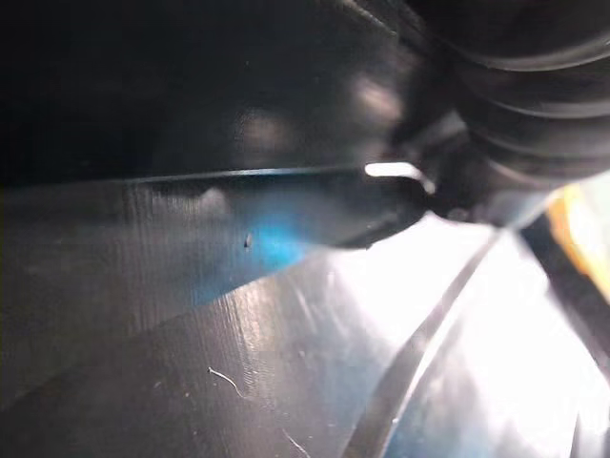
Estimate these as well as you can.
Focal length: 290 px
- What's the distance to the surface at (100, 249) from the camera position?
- 6.6 cm.
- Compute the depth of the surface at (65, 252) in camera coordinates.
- 6.2 cm.
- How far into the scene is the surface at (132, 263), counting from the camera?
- 7.0 cm.
